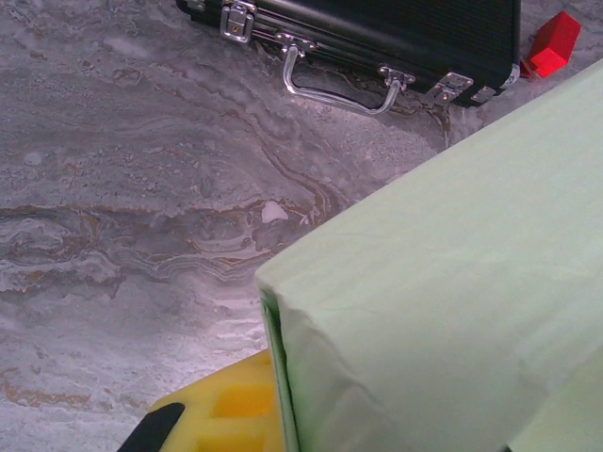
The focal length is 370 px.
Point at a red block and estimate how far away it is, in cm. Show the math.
Pixel: (553, 44)
Edges: (536, 38), (571, 52)
Apparent size = √((571 - 536)² + (52 - 38)²) = 38 px
True size ≈ 3.9 cm
Depth = focal length · true size / apparent size = 370 · 3.9 / 38 = 38.0 cm
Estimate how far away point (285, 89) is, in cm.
33.0
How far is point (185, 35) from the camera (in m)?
0.31
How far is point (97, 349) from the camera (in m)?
0.26
